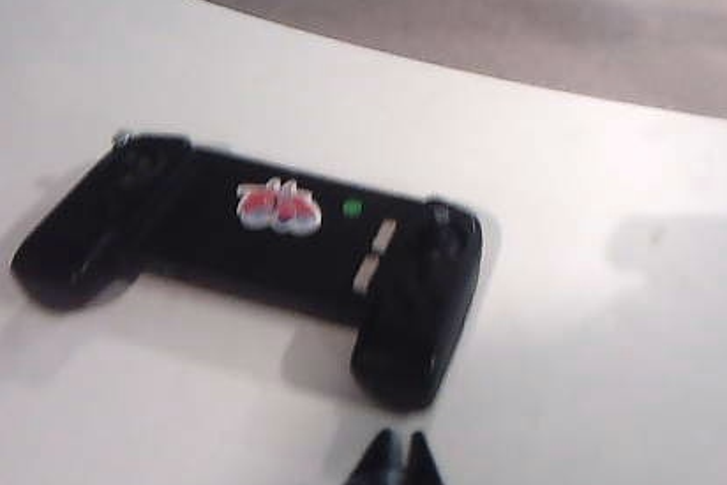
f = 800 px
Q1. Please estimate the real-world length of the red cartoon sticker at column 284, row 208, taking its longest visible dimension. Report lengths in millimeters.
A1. 43

